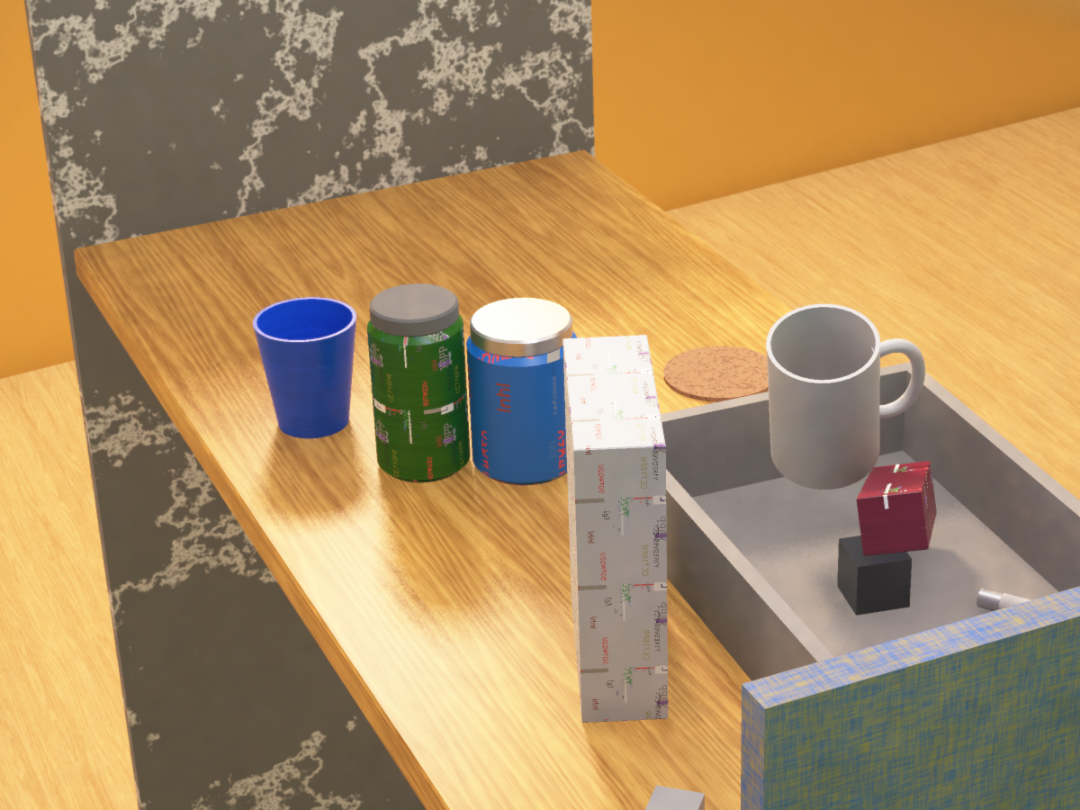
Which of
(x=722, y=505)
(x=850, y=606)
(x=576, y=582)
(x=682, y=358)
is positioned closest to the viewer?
(x=576, y=582)

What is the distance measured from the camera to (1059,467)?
352.3cm

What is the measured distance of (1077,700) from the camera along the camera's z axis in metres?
1.028

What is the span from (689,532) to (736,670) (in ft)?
0.351

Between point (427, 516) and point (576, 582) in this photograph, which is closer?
point (576, 582)

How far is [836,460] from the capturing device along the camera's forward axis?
1.684 m

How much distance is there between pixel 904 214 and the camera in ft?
14.445

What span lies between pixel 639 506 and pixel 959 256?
2862 millimetres

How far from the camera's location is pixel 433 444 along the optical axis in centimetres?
182.0

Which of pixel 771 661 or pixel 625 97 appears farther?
pixel 625 97

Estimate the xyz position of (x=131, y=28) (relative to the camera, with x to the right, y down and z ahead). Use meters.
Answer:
(-0.390, -0.359, 2.208)

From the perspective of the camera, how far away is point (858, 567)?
5.334 feet

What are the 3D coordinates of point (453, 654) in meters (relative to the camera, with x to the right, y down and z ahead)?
(-0.061, 0.175, 1.623)

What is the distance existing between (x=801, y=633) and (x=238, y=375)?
700 mm

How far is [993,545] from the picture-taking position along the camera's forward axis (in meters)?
1.722

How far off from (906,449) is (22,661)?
65.58 inches

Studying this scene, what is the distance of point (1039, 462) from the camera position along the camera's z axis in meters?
3.540
